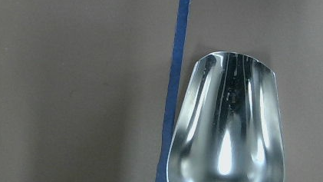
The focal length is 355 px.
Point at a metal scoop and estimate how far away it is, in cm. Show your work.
Pixel: (226, 148)
Edges: (172, 141), (282, 141)
Apparent span = 282 - 172 = 110 px
True span ~ 9.8 cm
Depth = focal length * true span / apparent span = 355 * 9.8 / 110 = 31.6 cm
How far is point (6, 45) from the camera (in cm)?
33.0
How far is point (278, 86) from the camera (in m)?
0.33
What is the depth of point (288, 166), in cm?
33.3
